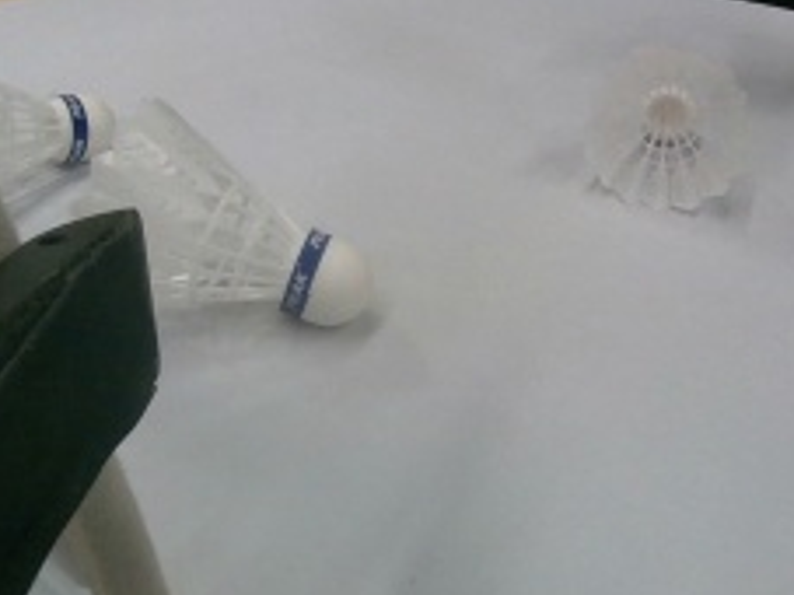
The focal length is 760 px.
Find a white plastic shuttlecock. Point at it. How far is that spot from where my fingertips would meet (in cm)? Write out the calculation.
Where the fingertips would meet: pixel (495, 240), depth: about 11.4 cm
White plastic shuttlecock: pixel (232, 253), depth: about 21.8 cm
Forward = object depth - fingertip depth = 21.8 - 11.4 = 10.4 cm
Right of the fingertips: about -6.6 cm
Down from the fingertips: about 1.1 cm
Total distance = sqrt(forward^2 + right^2 + down^2) = sqrt(10.4^2 + (-6.6)^2 + 1.1^2) = 12.4 cm
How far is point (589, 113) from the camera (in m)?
0.374
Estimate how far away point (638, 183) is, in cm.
31.7
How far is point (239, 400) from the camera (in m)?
0.199
